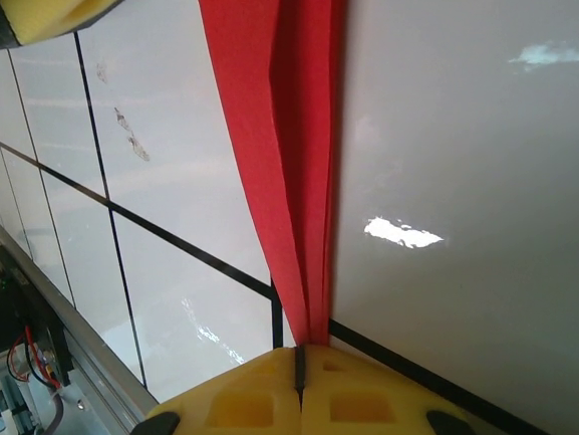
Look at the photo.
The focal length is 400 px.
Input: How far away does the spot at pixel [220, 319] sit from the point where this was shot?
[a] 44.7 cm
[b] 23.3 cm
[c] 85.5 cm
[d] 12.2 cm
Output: d
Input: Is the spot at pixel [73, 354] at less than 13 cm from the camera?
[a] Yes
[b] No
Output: b
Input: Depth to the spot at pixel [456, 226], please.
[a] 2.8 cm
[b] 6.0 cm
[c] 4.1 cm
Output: b
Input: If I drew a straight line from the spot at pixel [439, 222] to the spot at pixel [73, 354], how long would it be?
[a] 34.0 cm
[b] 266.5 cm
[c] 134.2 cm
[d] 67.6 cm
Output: a
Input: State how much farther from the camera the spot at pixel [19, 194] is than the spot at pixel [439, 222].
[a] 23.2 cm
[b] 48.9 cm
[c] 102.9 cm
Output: a
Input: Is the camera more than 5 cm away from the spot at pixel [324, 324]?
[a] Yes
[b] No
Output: a
